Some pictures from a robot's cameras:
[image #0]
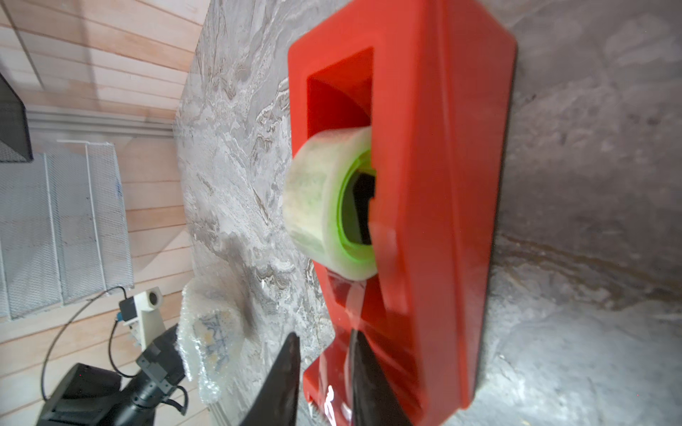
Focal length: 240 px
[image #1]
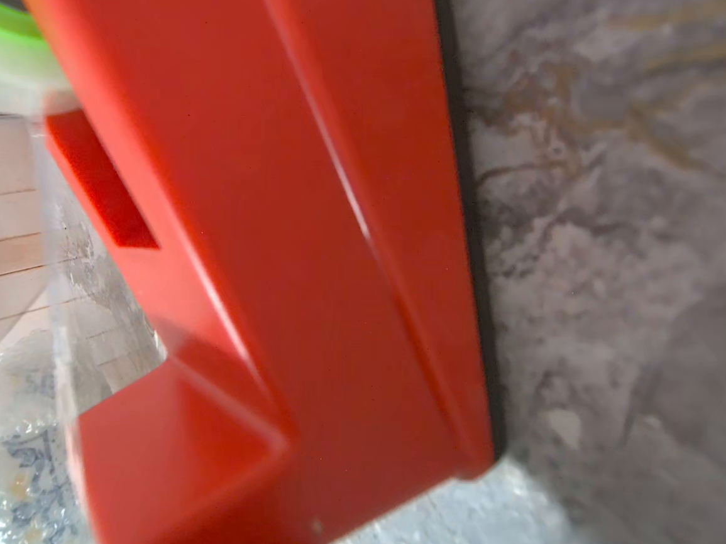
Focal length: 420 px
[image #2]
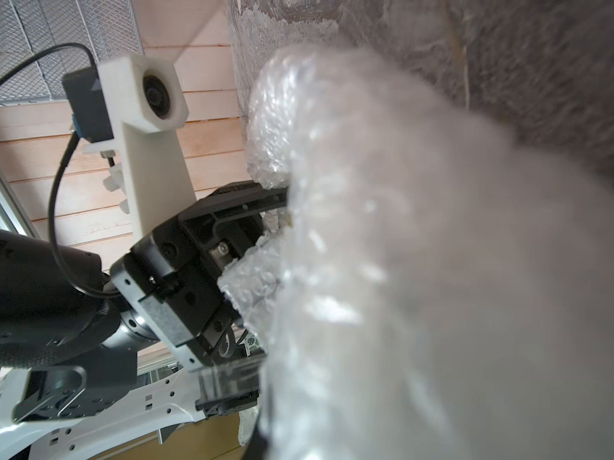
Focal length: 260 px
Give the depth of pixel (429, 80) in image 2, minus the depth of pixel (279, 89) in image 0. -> -0.132 m
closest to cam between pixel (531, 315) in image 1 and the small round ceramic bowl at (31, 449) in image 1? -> pixel (531, 315) in image 1
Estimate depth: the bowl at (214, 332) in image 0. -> roughly 0.289 m
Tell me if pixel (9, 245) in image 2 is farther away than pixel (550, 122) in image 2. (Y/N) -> Y
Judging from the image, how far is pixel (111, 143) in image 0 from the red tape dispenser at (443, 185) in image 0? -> roughly 0.812 m
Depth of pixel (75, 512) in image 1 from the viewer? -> roughly 0.213 m
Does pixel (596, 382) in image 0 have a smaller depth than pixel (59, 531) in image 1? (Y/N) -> Y
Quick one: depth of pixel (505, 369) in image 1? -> roughly 0.082 m
